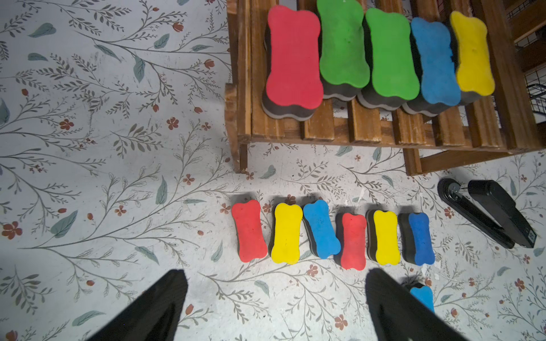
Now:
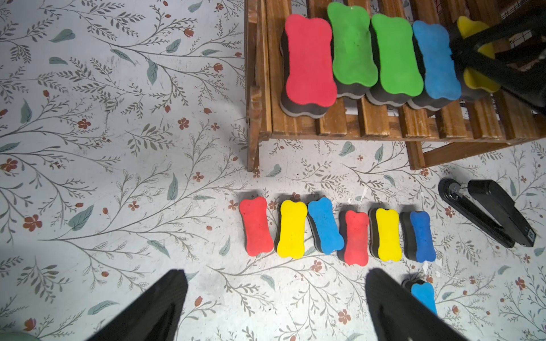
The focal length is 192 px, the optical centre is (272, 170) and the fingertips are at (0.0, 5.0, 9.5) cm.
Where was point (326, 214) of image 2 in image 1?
[322, 217]
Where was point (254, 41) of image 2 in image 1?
[236, 34]
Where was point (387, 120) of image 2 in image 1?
[379, 125]
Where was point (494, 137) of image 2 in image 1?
[495, 146]
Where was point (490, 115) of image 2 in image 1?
[491, 122]
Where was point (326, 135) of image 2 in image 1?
[312, 140]
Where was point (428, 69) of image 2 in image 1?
[426, 71]
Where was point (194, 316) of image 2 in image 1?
[185, 325]
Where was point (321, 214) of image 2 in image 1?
[317, 217]
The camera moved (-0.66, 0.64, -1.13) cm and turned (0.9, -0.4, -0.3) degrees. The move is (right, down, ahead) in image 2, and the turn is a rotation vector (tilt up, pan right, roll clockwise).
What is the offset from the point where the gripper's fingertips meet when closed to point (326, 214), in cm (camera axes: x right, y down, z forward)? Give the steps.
In image 1: (322, 217)
Lens distortion: small
With the camera's turn undone = (322, 217) rotated by (-0.9, 0.4, 0.3) degrees = (323, 221)
Parallax in y = 221 - 214 = 7 px, too small to triangulate
Depth by eye ≈ 27.4 cm
Right of the camera ≈ 7.7 cm
Down from the camera ≈ 5.8 cm
Offset = (right, down, depth) - fingertips = (7.7, 5.8, 27.4) - (0.0, 5.0, 9.5) = (7.7, 0.8, 17.9) cm
Between the fingers? no
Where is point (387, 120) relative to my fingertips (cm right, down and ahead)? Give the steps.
In image 1: (379, 125)
Lens distortion: small
With the camera's turn undone = (379, 125) rotated by (-0.9, 0.4, 0.3) degrees = (381, 129)
Parallax in y = 129 - 120 = 9 px, too small to triangulate
Depth by eye ≈ 16.6 cm
Right of the camera ≈ 9.9 cm
Down from the camera ≈ -4.1 cm
Offset = (right, down, depth) - fingertips = (9.9, -4.1, 16.6) - (0.0, 5.0, 9.5) = (9.9, -9.1, 7.1) cm
Between the fingers? no
